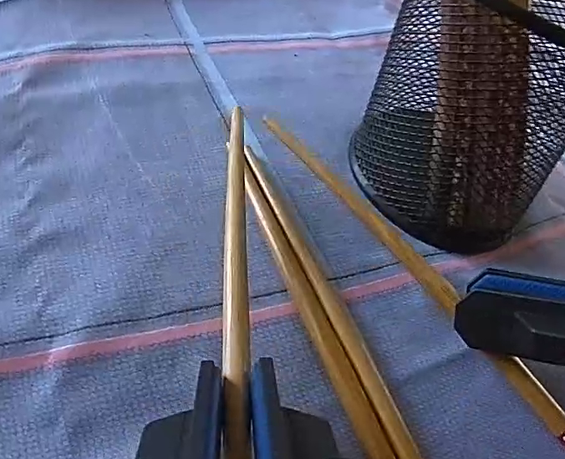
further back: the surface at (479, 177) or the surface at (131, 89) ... surface at (131, 89)
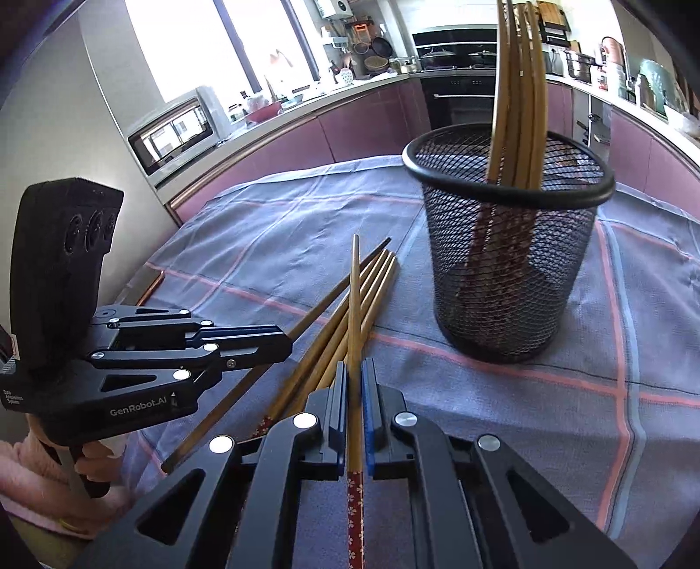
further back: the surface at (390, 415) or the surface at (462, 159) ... surface at (462, 159)
